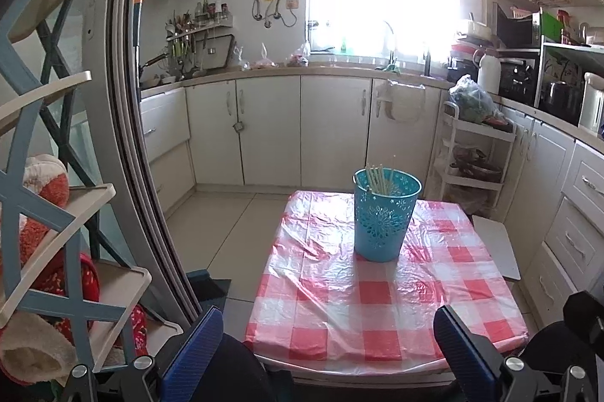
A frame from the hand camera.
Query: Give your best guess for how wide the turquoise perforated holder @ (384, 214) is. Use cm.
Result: 11.1 centimeters
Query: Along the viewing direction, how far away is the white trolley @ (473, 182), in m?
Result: 1.133 meters
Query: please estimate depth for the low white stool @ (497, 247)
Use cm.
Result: 82.5 centimeters
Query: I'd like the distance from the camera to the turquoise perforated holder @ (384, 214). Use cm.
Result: 44.8 centimeters
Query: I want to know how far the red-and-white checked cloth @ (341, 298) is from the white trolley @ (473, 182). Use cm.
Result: 105.0 centimeters
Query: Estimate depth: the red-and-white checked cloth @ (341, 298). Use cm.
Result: 44.1 centimeters
